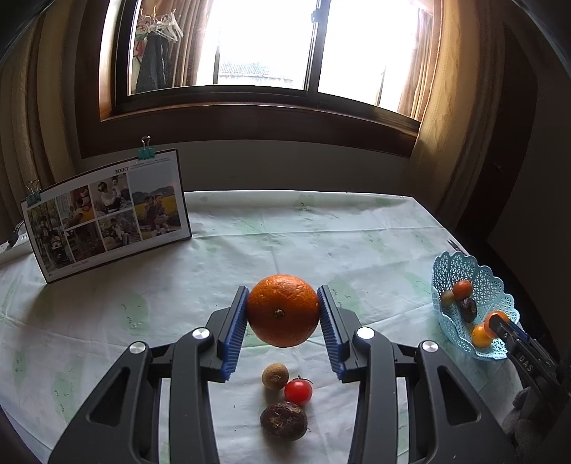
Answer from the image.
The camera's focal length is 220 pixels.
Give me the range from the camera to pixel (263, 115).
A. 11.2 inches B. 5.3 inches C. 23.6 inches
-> C. 23.6 inches
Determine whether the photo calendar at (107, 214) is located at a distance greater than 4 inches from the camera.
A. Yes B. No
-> A. Yes
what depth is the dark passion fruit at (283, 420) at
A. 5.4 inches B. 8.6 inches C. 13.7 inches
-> A. 5.4 inches
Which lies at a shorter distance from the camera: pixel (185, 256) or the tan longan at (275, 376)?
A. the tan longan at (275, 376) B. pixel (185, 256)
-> A. the tan longan at (275, 376)
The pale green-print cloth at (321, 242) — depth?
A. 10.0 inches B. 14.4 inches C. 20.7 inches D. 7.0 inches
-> B. 14.4 inches
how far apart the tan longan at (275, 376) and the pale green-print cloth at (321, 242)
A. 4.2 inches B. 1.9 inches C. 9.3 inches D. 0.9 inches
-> C. 9.3 inches
